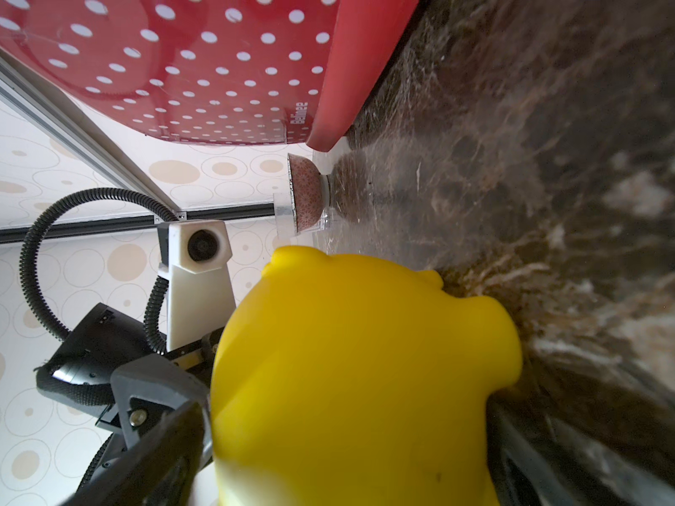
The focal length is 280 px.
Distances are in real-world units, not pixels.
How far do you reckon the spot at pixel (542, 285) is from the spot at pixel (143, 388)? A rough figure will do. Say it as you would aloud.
seven inches
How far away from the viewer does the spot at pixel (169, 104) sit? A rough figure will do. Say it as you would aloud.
seven inches
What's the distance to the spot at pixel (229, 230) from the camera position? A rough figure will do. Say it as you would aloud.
thirty-six inches
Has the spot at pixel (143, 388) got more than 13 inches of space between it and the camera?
no
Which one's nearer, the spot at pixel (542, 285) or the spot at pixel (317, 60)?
the spot at pixel (542, 285)
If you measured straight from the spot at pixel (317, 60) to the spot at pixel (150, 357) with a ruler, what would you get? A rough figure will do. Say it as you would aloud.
seven inches
